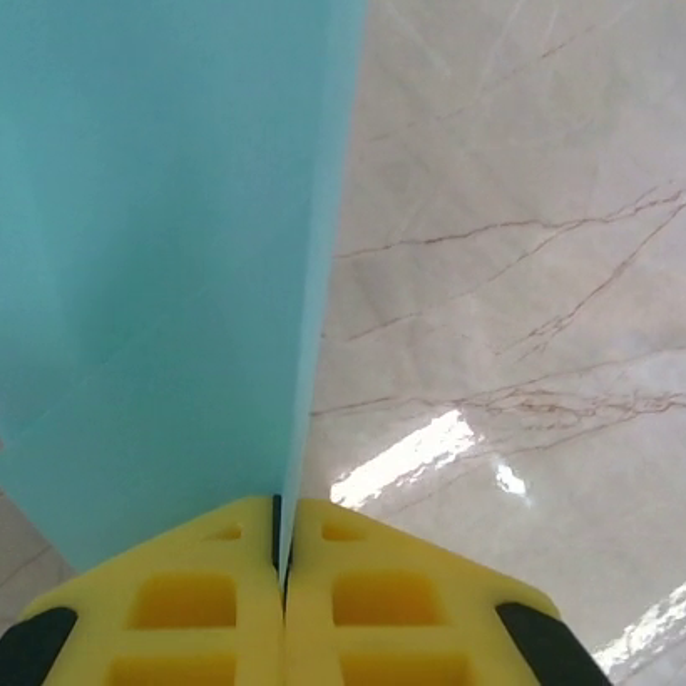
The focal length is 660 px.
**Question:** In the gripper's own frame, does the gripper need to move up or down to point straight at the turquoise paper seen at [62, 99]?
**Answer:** It's up in the gripper's frame.

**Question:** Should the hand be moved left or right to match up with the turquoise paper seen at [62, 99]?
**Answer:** Confirmed: left.

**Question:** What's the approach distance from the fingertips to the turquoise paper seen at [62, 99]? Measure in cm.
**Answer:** 2.0 cm in the pointing direction.

